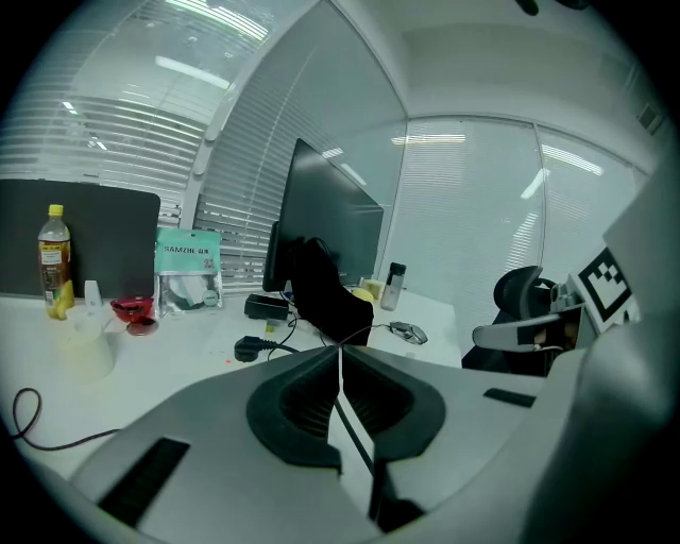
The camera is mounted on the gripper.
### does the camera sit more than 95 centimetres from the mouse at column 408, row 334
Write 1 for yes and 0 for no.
0

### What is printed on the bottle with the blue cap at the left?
The cap of the bottle at the left is yellow, not blue.

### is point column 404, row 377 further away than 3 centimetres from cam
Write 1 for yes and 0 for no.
1

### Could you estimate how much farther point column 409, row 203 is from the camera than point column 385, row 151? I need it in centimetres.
23.3

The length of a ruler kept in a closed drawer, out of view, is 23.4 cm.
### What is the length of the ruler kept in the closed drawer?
The ruler in the drawer is 23.4 cm long.

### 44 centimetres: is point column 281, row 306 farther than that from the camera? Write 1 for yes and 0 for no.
0

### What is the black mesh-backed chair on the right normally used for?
Sitting on

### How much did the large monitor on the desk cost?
The photo can't show what the monitor cost, so I can't tell.

